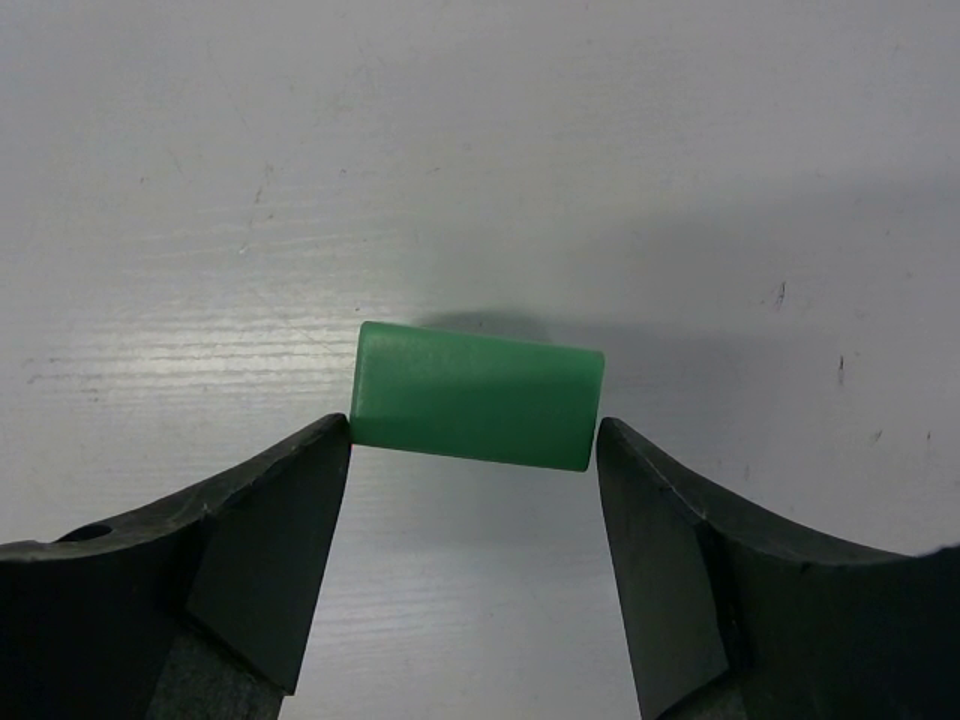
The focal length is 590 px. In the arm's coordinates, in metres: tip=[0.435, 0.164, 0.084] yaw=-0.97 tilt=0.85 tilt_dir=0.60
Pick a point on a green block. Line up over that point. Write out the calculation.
Green block: pixel (435, 390)
Where the gripper would land: (470, 431)
Offset right in the image ≈ -0.008 m
Offset up in the image ≈ 0.011 m
Image right, in the arm's axes = (cos(yaw), sin(yaw)) = (cos(-0.97), sin(-0.97)) = (0.565, -0.825)
Image up, in the arm's axes = (-sin(yaw), cos(yaw)) = (0.825, 0.565)
Move = offset right × image right + offset up × image up = -0.008 × (0.565, -0.825) + 0.011 × (0.825, 0.565) = (0.005, 0.013) m
Goal = tip + move = (0.435, 0.164) + (0.005, 0.013) = (0.440, 0.177) m
Length of the move = √(0.005² + 0.013²) = 0.014 m
Lined up already (within 0.02 m)? 0.014 < 0.02, so yes
